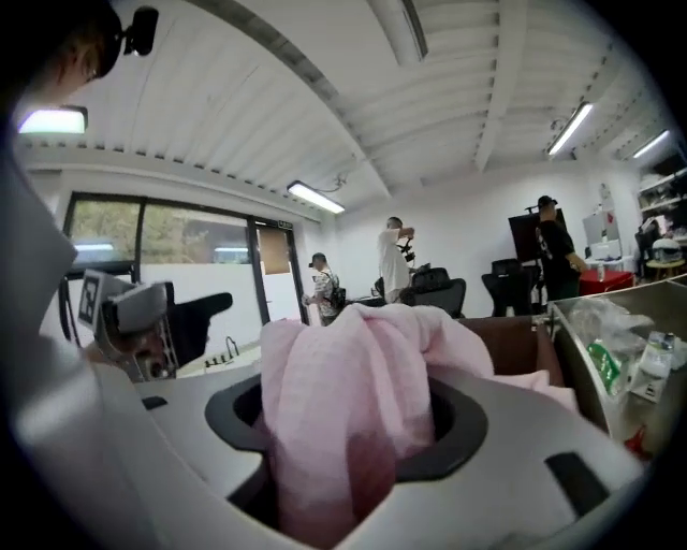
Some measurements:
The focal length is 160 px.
Could you estimate how far the spot at (304, 228) is from the camera? A rough figure will do.
3.3 m.
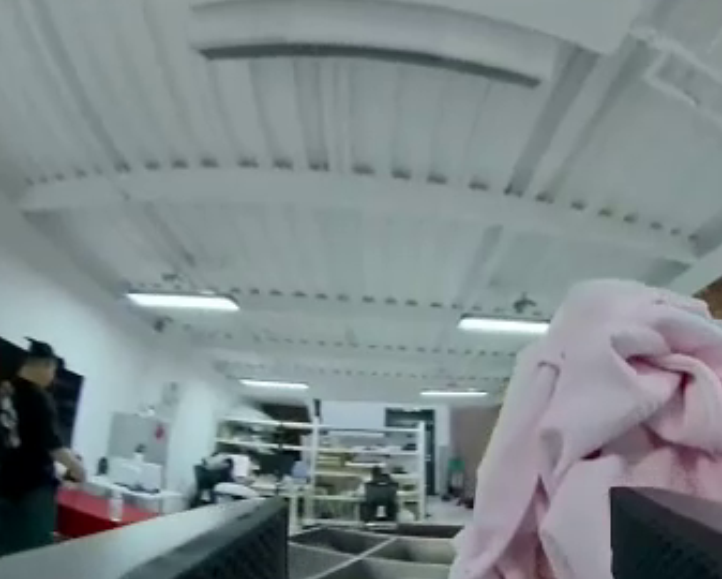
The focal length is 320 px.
Could you estimate how far the spot at (564, 247) is from the camera? A rough figure will do.
2.4 m.
